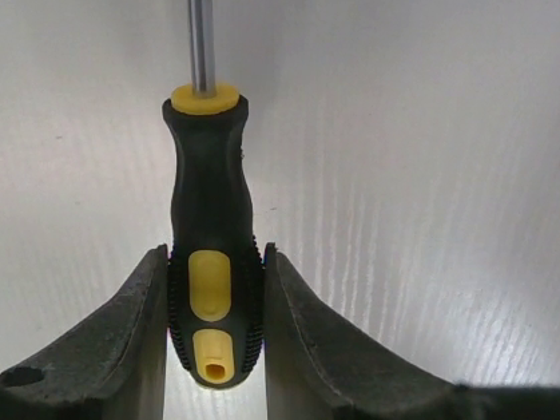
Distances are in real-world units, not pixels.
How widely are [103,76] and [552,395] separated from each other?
0.151 metres

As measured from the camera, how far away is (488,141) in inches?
7.22

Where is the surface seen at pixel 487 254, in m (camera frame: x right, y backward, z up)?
(0.073, -0.214, -0.016)

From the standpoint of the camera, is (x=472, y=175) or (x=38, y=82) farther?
(x=472, y=175)

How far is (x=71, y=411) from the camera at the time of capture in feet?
0.142

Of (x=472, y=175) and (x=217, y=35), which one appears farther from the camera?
(x=472, y=175)

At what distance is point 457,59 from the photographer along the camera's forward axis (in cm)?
16.6

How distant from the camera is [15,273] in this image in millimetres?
207

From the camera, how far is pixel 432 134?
7.11 inches

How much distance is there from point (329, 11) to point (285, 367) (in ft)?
0.329

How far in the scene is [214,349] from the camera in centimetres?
14.2

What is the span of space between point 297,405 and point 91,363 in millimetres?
28

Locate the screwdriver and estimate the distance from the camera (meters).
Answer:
(207, 186), 0.122 meters

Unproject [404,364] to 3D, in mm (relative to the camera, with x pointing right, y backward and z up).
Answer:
(17, -81, -21)

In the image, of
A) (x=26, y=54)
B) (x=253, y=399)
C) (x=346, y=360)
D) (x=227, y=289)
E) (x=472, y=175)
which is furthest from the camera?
(x=253, y=399)

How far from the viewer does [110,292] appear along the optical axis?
216 millimetres

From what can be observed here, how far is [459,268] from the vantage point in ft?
0.711

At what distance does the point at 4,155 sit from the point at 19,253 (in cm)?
4.2
